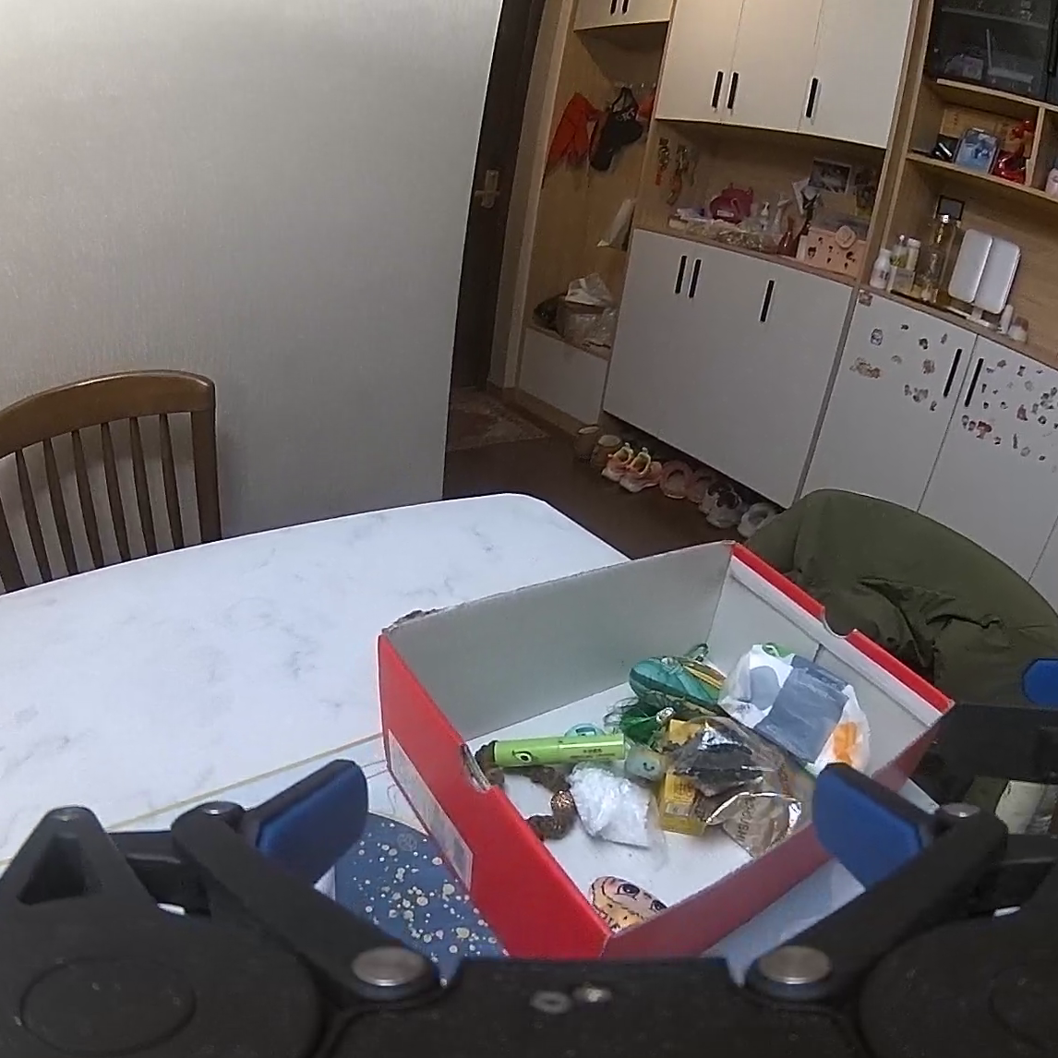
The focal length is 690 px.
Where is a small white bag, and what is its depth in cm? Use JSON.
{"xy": [615, 805], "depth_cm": 39.3}
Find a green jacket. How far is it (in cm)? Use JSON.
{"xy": [915, 588], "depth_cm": 81.6}
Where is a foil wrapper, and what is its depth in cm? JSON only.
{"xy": [730, 773], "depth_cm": 38.3}
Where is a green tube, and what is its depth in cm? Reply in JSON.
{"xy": [559, 750], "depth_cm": 41.3}
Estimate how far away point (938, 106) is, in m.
1.515
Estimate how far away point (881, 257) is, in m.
1.749
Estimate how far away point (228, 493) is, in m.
1.199
